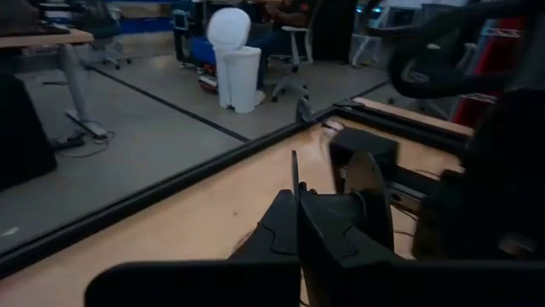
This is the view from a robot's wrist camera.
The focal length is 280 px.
### Tell me the distance from the viewpoint to the spot at 168,102. Reply in plain English.
It's about 283 cm away.

### farther from camera: the spot at 256,151 or the spot at 122,53? Reply in plain English.
I'd go with the spot at 122,53.

### Which is the far one, the spot at 376,68 or the spot at 44,191? Reply in plain English.
That would be the spot at 376,68.

### is the spot at 291,138 closer than 100 cm to the camera
Yes

### What's the distance to the spot at 387,133 from the camera position? Reply in plain English.
60 cm.

